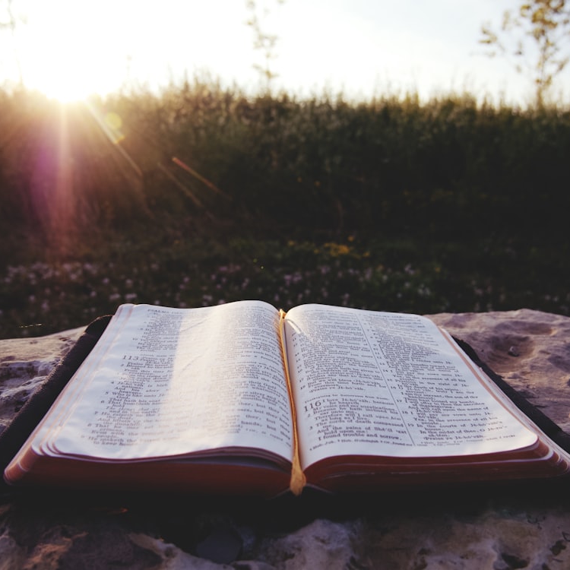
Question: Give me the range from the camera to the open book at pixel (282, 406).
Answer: About 32 centimeters

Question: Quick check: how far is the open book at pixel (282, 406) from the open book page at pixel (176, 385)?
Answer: About 6 centimeters

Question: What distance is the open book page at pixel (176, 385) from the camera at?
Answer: About 34 centimeters

